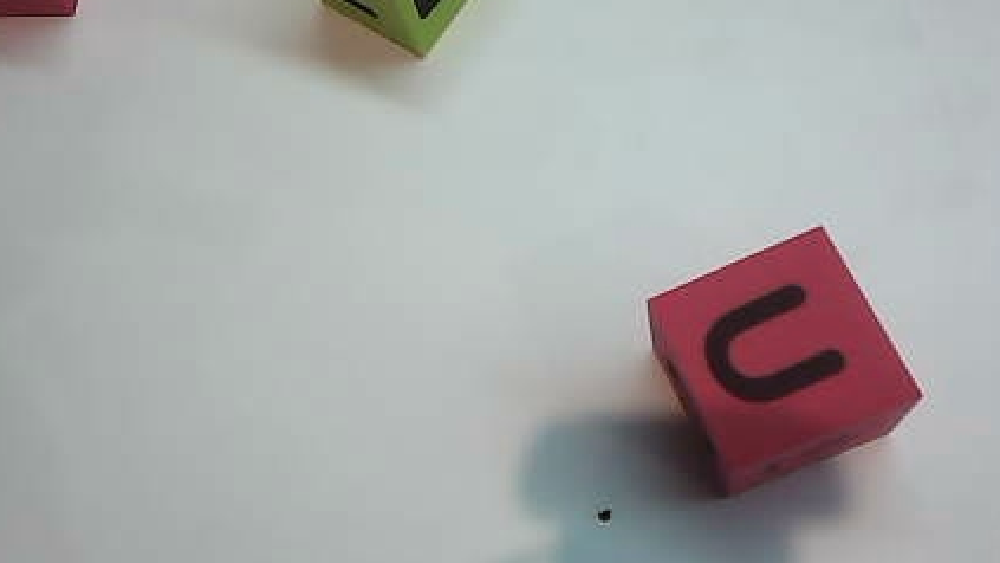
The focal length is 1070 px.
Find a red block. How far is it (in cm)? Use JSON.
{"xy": [771, 346], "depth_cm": 27.4}
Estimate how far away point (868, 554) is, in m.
0.298
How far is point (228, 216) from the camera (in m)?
0.380
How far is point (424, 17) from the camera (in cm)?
37.0
